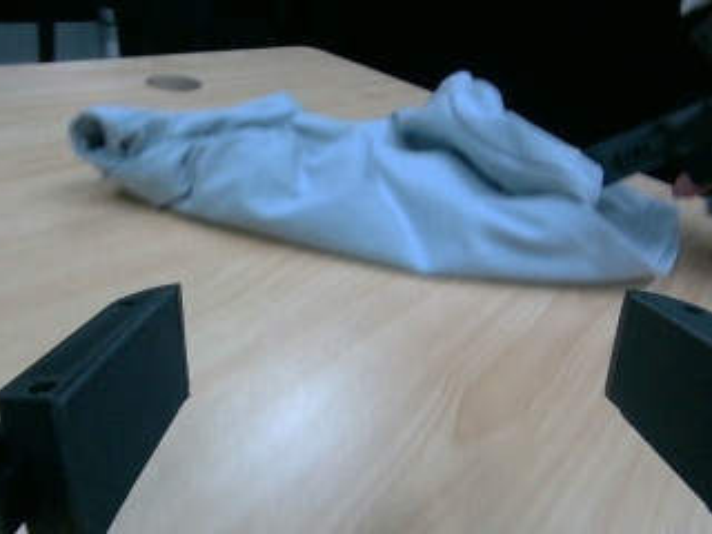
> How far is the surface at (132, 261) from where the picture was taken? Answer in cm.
22.0
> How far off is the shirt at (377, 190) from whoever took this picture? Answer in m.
0.257
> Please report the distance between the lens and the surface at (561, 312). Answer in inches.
9.5
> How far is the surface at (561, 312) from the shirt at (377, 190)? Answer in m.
0.112
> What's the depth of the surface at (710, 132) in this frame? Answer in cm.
24.9
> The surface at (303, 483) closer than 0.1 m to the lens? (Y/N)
N
